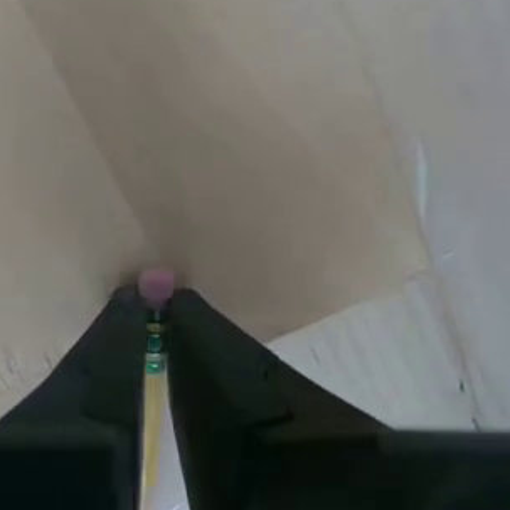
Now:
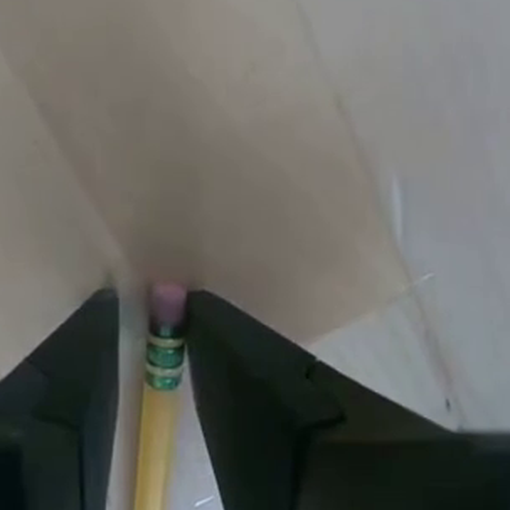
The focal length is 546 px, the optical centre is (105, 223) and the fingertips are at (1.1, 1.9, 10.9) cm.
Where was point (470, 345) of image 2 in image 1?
[488, 327]
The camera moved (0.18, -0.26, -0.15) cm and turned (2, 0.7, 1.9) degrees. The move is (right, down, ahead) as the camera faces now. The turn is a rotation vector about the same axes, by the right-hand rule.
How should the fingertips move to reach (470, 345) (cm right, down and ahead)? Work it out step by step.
In image 1: (488, 327)
Lens distortion: small
With the camera's turn undone = (488, 327) rotated by (-2, -0.7, -1.9) degrees = (484, 333)
Parallax in x = 484 - 470 = 14 px
Pixels from centre = 484 - 105 = 379 px
Depth = (focal length * move right - pixels from centre * move ahead) / parallax = (546 * 0.18 - 379 * (-0.15)) / 14 = (98.28 - (-56.85)) / 14 = 155.13 / 14 = 11.1 cm
Right of the camera = (x - centre x) * depth / focal length = (470 - 105) * 11.1 / 546 = 7.4 cm
Down from the camera = (y - centre y) * depth / focal length = (345 - 223) * 11.1 / 546 = 2.5 cm
Offset = (right, down, depth) - fingertips = (7.4, 2.5, 11.1) - (1.1, 1.9, 10.9) = (6.3, 0.6, 0.2) cm
Between the fingers? no
